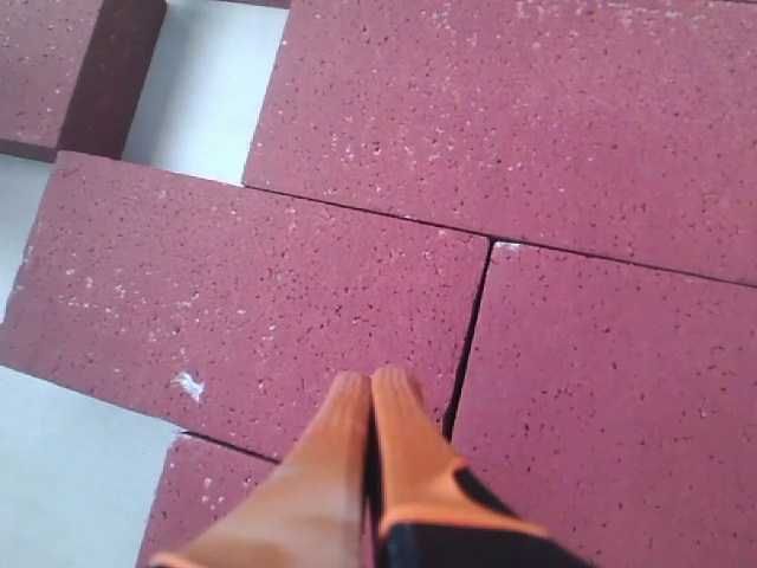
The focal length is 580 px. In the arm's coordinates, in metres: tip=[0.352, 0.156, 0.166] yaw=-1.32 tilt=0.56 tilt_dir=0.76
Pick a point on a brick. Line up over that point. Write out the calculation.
Brick: at (606, 417)
Spot straight below the gripper: (460, 372)
Gap right in the picture ≈ 0.057 m
Gap up in the picture ≈ -0.015 m
Picture right, in the arm's axes = (cos(yaw), sin(yaw)) = (cos(-1.32), sin(-1.32)) = (0.248, -0.969)
Picture up, in the arm's axes = (-sin(yaw), cos(yaw)) = (0.969, 0.248)
Move = gap right · picture right + gap up · picture up = 0.057 · (0.248, -0.969) + (-0.015) · (0.969, 0.248) = (0.000, -0.059) m
Target = tip + move = (0.352, 0.156) + (0.000, -0.059) = (0.352, 0.097) m
Length of the move = √(0.000² + (-0.059)²) = 0.059 m
Lined up before the move (within 0.02 m)? 0.059 ≥ 0.02, so no
